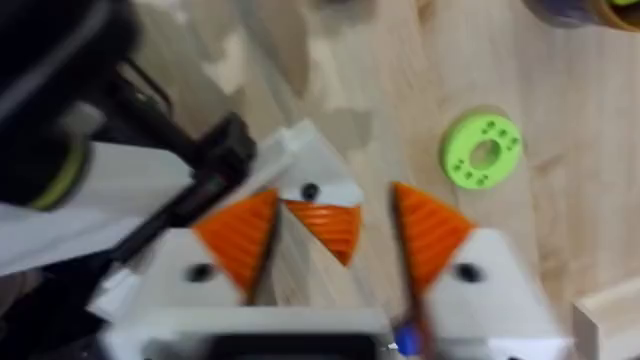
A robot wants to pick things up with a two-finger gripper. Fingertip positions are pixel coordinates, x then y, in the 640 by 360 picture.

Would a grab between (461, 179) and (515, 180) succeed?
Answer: No

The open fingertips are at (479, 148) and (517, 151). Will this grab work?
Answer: Yes

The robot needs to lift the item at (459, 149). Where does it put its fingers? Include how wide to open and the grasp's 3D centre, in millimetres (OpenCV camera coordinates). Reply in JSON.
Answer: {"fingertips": [[478, 146], [507, 108]], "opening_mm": 50, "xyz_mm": [187, -52, 406]}

